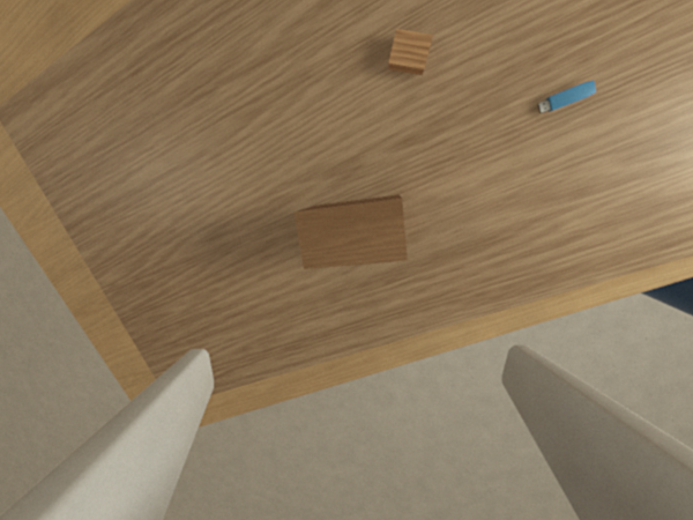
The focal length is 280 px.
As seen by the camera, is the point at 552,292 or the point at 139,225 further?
the point at 139,225

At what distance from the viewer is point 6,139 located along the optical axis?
0.991 ft

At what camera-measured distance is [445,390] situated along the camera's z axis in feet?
4.011

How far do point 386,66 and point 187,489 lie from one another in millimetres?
2267

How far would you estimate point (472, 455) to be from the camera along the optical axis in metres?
1.290

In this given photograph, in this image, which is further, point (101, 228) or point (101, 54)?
point (101, 228)

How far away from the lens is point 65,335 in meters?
1.472

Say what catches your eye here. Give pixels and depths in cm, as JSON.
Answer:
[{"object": "block", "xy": [352, 232], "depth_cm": 20.9}, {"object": "plug", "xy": [567, 97], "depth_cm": 21.5}]

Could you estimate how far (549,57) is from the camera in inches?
8.47

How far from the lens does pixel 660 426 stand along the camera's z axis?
3.701 ft

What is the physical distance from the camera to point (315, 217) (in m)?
0.210

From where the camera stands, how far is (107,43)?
0.259m

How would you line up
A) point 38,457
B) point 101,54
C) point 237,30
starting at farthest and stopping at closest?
point 38,457, point 101,54, point 237,30

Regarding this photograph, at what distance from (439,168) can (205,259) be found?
25.6 centimetres

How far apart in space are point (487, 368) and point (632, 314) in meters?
0.522

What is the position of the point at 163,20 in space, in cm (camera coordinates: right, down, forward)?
(-16.6, -21.7, 24.6)

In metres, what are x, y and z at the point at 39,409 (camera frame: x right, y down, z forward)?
(-1.841, 0.896, 1.661)

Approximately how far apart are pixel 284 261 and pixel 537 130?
251 mm
